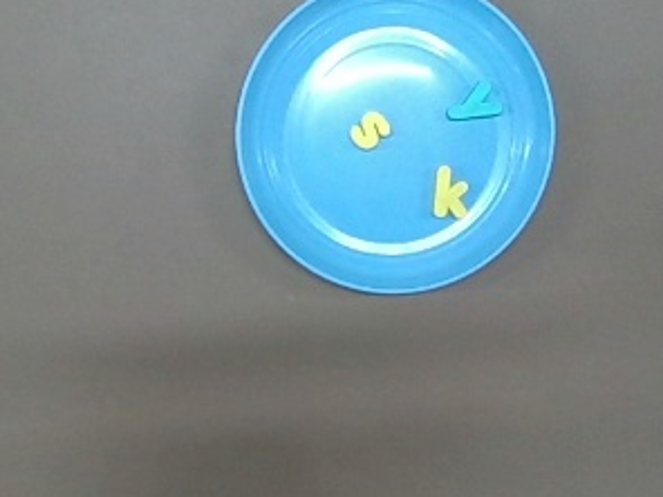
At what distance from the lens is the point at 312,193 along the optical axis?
55.6cm

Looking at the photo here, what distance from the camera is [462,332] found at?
1.902ft

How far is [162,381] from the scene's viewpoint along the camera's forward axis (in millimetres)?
575

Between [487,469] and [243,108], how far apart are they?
11.42 inches

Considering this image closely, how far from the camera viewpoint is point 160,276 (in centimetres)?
56.7

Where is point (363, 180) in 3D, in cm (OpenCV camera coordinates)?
(2.0, -4.4, 55.7)

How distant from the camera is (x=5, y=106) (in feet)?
1.801

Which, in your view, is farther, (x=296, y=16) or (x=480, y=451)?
(x=480, y=451)

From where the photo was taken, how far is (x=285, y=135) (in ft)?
1.795

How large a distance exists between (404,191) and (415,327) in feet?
0.300

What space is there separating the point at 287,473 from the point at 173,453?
0.078 meters

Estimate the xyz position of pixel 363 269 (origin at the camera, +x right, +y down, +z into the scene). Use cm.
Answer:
(2.0, 1.4, 55.6)

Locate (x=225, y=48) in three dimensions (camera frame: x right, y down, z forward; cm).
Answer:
(-6.8, -12.8, 55.1)

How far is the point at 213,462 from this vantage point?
58.3 centimetres

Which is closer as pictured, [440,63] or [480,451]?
[440,63]

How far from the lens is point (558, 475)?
0.594 meters

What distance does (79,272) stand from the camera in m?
0.564

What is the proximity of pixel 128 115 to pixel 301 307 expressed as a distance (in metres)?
0.168

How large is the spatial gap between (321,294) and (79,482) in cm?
20.8

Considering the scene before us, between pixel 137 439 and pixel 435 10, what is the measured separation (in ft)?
1.116
